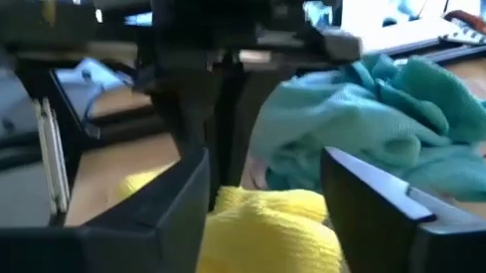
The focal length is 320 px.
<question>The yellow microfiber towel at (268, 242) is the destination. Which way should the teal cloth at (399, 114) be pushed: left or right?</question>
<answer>left</answer>
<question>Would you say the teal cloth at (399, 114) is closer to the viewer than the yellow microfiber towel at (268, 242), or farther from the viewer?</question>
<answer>farther</answer>
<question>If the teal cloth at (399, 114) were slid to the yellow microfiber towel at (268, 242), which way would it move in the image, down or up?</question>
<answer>down</answer>
